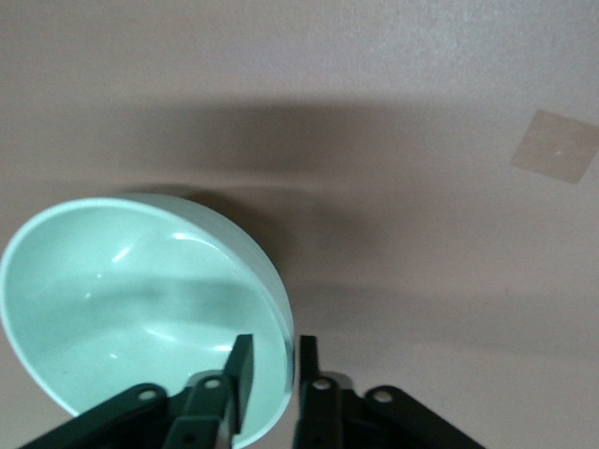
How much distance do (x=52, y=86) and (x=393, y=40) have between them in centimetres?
15.8

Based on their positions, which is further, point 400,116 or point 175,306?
point 175,306

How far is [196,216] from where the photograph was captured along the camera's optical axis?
149 mm

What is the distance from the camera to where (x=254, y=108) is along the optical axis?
16.1 cm

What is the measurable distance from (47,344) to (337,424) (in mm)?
158

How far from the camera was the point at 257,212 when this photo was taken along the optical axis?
18.0 centimetres

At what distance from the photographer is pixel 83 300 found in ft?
0.61

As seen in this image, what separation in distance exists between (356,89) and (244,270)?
88mm

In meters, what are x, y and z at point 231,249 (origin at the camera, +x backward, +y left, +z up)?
(-0.140, 0.027, -0.009)

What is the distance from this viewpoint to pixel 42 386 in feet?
0.57

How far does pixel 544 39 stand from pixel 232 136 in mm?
130

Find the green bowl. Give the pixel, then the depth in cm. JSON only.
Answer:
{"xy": [131, 299], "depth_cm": 19.8}

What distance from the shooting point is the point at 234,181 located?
6.91 inches

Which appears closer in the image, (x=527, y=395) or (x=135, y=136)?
(x=135, y=136)

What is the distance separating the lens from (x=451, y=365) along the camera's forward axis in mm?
196

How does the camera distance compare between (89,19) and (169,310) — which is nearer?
(89,19)

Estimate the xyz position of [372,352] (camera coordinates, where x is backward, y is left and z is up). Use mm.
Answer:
(-201, -40, -70)

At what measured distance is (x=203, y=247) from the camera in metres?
0.19
